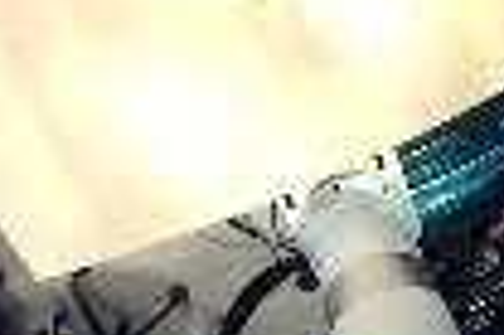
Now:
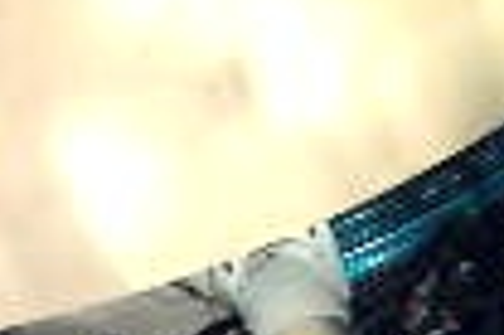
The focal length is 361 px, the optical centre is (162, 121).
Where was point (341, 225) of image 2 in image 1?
[410, 157]
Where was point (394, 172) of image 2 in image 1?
[470, 94]
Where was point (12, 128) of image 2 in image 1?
[54, 66]
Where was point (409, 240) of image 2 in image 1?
[482, 175]
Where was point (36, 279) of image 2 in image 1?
[90, 220]
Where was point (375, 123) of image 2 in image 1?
[444, 38]
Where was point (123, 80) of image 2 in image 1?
[164, 3]
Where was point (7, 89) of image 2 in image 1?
[45, 27]
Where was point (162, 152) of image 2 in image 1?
[211, 79]
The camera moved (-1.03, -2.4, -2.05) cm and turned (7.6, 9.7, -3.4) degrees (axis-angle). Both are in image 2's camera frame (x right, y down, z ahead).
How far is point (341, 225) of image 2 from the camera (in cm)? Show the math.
Match in image 1: (410, 157)
Lens distortion: too large to triangulate
Depth by eye: about 39.4 cm
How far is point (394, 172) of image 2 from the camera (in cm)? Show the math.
Match in image 1: (470, 94)
Lens distortion: too large to triangulate
Depth by eye: about 33.1 cm
